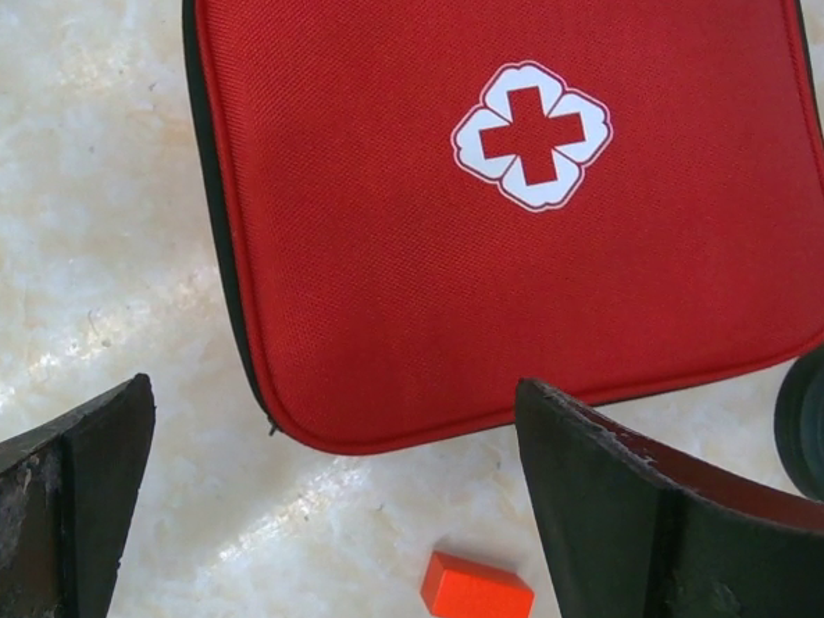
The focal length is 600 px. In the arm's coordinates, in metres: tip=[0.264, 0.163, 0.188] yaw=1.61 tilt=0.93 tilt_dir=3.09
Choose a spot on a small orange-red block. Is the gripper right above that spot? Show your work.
Small orange-red block: pixel (477, 596)
Going straight down, the gripper lands at: (310, 376)
Offset right in the image ≈ 0.091 m
Offset up in the image ≈ -0.116 m
Image right, in the arm's axes = (cos(yaw), sin(yaw)) = (cos(1.61), sin(1.61)) = (-0.039, 0.999)
Image up, in the arm's axes = (-sin(yaw), cos(yaw)) = (-0.999, -0.039)
Move = offset right × image right + offset up × image up = 0.091 × (-0.039, 0.999) + (-0.116) × (-0.999, -0.039) = (0.112, 0.095) m
New position = tip + move = (0.264, 0.163) + (0.112, 0.095) = (0.376, 0.258) m
Distance to move = √(0.112² + 0.095²) = 0.147 m
Lined up (within 0.02 m)? 0.147 ≥ 0.02, so no
